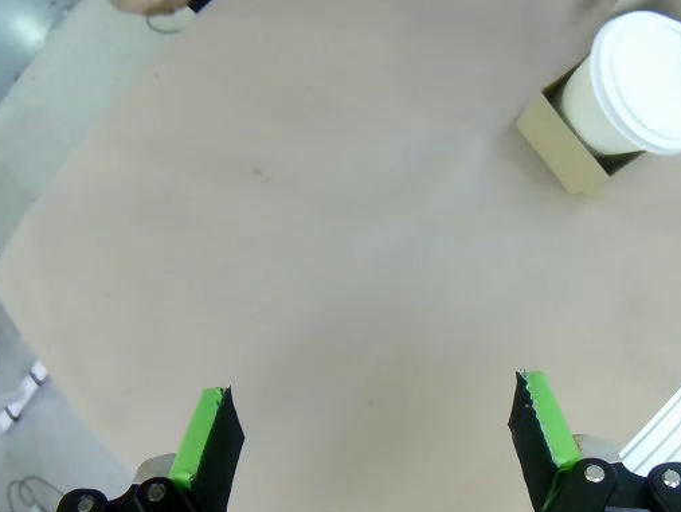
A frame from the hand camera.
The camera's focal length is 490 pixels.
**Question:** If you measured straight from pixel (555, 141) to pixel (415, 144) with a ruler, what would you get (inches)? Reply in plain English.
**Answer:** About 4.9 inches, straight-line.

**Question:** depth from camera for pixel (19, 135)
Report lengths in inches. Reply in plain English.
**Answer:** 60.0 inches, roughly.

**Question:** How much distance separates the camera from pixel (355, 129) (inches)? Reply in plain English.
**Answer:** Close to 16.8 inches.

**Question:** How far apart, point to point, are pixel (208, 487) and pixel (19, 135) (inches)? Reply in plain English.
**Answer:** Looks like 75.3 inches.

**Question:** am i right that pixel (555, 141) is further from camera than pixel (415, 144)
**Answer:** No

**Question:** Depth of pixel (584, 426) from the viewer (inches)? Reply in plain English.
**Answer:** 15.8 inches.

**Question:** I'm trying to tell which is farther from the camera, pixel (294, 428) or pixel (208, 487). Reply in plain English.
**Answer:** Pixel (294, 428), it's more distant.

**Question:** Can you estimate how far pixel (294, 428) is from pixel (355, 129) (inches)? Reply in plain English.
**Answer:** Somewhere around 10.9 inches.

